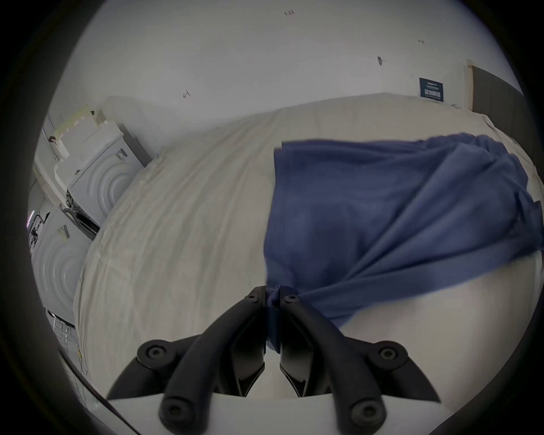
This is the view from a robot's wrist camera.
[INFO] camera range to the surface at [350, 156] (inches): 8
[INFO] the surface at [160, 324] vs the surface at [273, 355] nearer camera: surface at [273, 355]
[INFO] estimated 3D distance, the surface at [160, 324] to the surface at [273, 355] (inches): 6
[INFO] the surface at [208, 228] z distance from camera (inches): 8
